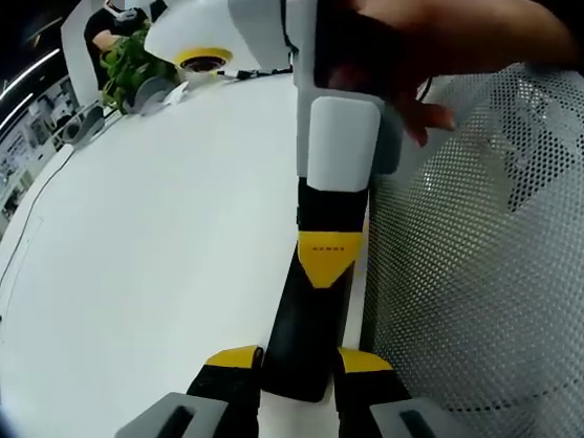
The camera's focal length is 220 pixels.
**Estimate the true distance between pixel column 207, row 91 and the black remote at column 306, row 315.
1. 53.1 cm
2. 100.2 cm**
1

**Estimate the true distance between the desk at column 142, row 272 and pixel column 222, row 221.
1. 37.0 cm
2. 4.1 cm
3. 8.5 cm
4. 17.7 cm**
3

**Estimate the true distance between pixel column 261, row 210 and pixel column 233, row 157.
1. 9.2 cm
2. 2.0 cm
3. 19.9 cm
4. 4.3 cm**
1

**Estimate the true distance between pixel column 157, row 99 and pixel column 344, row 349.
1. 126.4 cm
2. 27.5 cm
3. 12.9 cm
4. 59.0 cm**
4

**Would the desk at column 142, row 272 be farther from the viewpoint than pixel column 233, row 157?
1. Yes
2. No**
2

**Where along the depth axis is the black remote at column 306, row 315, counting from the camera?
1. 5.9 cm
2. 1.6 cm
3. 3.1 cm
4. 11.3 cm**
4

